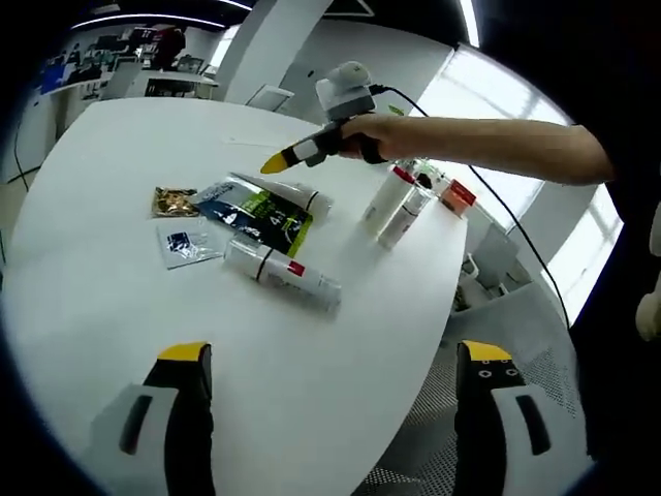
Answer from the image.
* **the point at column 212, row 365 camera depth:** 0.13 metres
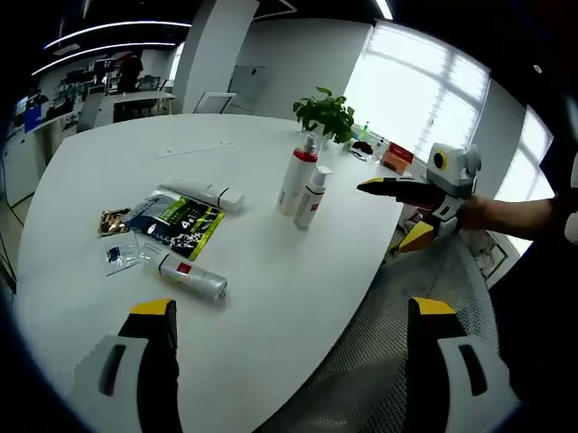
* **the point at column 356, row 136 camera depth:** 1.37 metres
